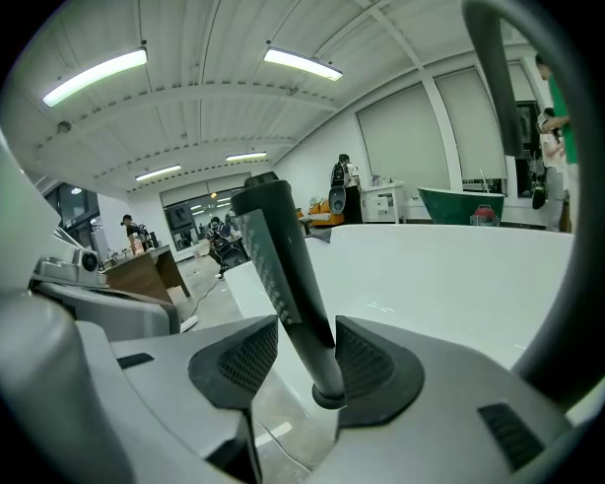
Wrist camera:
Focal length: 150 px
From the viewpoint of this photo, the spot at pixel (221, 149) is 321.6cm away.
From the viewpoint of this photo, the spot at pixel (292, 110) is 273.2cm away.
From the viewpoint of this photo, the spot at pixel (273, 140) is 387.4cm away.
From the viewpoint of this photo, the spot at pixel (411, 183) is 238.9cm away.
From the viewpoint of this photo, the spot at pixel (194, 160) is 347.7cm away.
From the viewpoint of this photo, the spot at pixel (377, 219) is 262.5cm away.
